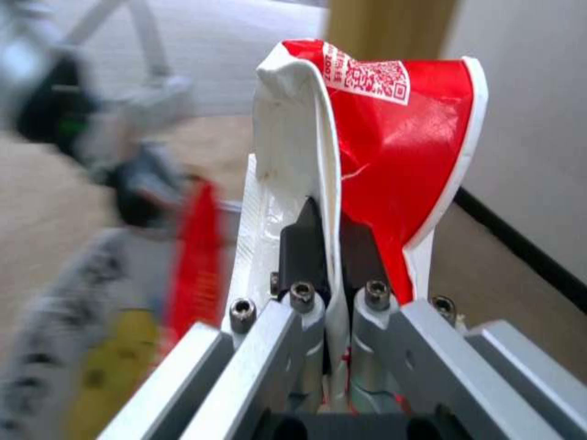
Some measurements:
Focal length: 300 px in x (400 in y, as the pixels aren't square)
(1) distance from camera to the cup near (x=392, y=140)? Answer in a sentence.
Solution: The cup near (x=392, y=140) sits about 143 mm away.
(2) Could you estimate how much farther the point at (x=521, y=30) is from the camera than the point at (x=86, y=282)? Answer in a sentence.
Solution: The point at (x=521, y=30) sits 586 mm further back.
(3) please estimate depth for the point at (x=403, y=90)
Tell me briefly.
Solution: Roughly 142 mm.
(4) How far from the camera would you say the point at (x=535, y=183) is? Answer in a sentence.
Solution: It's roughly 846 mm from the lens.
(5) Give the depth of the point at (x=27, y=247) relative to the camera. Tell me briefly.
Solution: Roughly 625 mm from the viewpoint.
